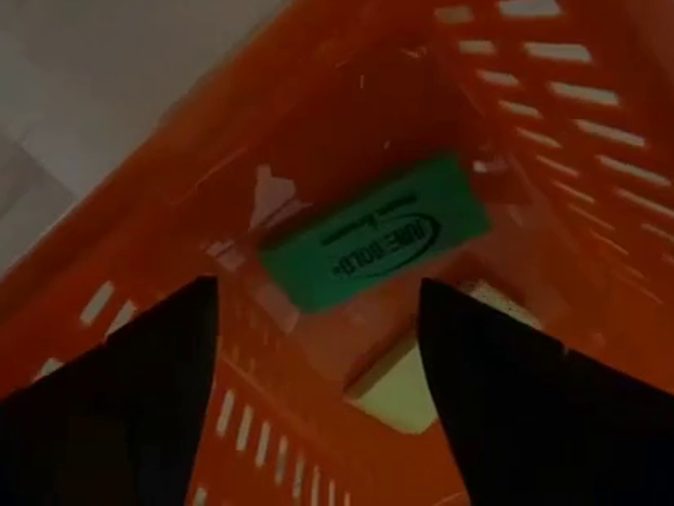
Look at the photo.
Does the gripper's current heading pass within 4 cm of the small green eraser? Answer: Yep
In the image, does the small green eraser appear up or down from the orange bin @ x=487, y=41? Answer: Down
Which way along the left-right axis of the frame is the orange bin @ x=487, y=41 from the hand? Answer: Right
